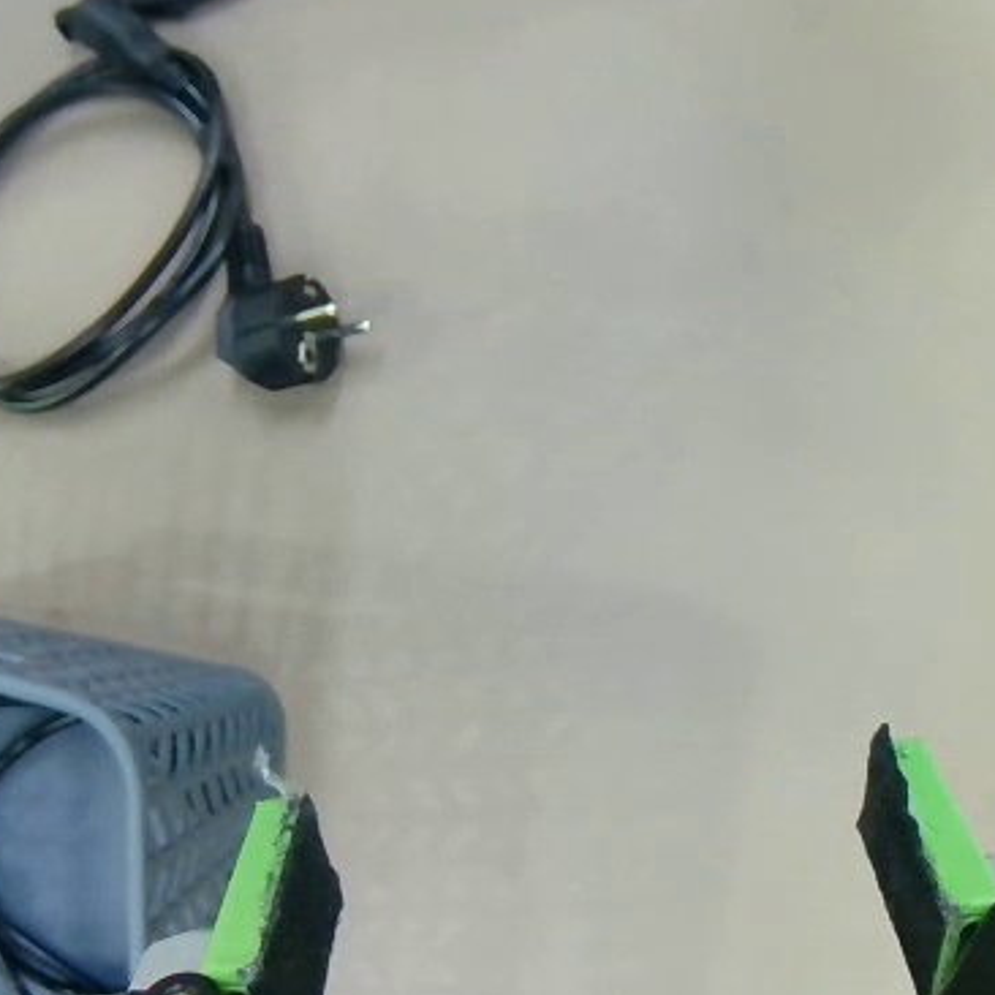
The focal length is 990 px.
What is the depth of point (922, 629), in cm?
33.0
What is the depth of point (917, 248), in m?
0.329
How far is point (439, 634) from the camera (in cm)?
33.5
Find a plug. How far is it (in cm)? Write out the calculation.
Location: (281, 330)
Endpoints: (248, 377), (319, 287)
Size in pixels = sqrt((319 - 248)^2 + (377 - 287)^2) = 115 px
Actual size: about 3.8 cm
Distance = focal length * actual size / size in pixels = 990 * 3.8 / 115 = 32.7 cm
